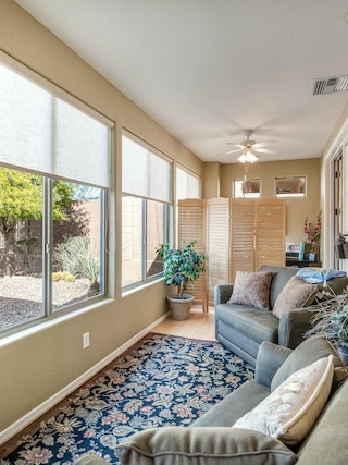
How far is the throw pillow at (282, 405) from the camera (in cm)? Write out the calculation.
Opposite edges: (245, 429), (333, 355)
Physical size ≈ 37.4 cm
Apparent size = sqrt((333 - 245)^2 + (429 - 355)^2) = 115 px
Focal length ≈ 300 px
Distance = focal length * physical size / apparent size = 300 * 37.4 / 115 = 97.6 cm
